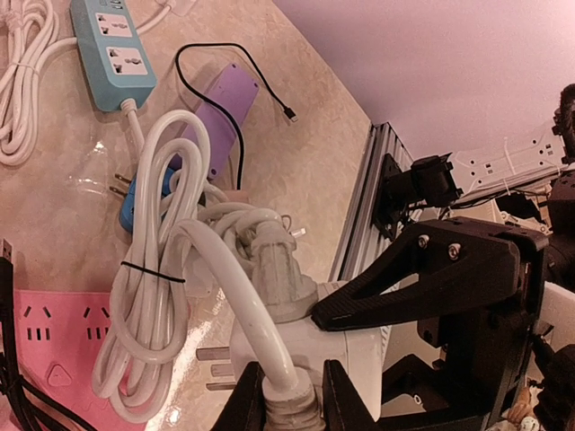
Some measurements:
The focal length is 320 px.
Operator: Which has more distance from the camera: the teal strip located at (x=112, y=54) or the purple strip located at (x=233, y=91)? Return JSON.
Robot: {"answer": "purple strip"}
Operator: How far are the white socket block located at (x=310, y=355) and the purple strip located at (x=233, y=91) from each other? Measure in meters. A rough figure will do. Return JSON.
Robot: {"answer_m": 0.31}
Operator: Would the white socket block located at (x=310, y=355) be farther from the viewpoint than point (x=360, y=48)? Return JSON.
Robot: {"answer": false}
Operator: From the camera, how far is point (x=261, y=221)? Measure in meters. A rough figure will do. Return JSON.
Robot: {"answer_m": 0.14}
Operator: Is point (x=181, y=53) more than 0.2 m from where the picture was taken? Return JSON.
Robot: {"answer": true}
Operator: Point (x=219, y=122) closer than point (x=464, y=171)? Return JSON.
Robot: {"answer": true}
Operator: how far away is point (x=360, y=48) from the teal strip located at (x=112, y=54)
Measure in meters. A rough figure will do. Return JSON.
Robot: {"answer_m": 0.52}
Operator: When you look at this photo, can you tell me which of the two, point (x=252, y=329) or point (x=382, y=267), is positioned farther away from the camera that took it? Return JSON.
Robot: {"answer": "point (x=382, y=267)"}
